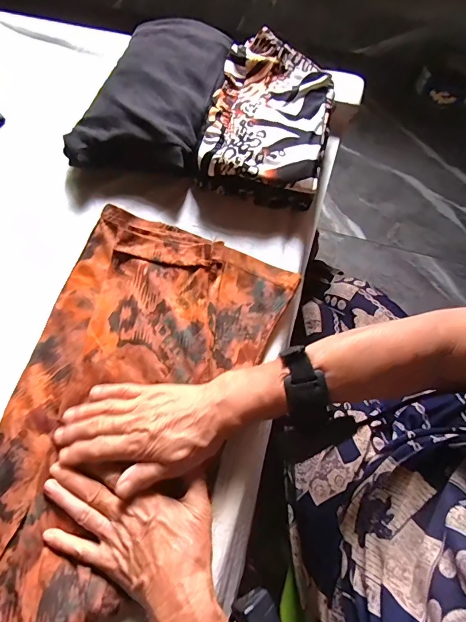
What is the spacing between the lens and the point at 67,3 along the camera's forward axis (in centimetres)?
176.0

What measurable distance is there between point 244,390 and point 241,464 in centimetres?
9.1

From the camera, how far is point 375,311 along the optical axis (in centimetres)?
62.4

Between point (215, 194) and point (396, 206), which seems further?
point (396, 206)

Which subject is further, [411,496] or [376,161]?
[376,161]

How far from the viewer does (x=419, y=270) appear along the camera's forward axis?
1.124 metres

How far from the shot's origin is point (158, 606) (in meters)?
0.304

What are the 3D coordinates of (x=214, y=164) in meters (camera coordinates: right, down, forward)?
(-0.022, -0.174, 0.468)

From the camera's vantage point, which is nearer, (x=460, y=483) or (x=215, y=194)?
(x=460, y=483)

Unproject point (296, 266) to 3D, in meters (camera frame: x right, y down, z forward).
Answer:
(0.078, -0.055, 0.488)

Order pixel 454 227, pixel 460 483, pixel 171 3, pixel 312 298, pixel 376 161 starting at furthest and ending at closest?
1. pixel 171 3
2. pixel 376 161
3. pixel 454 227
4. pixel 312 298
5. pixel 460 483

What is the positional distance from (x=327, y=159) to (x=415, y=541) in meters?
0.544

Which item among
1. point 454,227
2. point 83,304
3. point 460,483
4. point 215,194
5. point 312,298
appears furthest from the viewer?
point 454,227

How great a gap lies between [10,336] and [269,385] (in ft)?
0.985

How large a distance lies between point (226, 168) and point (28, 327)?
0.297 metres

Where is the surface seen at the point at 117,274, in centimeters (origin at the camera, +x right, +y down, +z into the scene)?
(-13.4, -4.2, 45.3)

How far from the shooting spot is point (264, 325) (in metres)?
0.436

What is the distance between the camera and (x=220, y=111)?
0.496 m

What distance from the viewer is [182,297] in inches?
17.61

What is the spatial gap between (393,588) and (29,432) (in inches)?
13.44

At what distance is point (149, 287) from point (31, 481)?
8.71 inches

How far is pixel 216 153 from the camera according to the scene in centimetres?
46.5

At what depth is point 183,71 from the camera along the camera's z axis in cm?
52.3
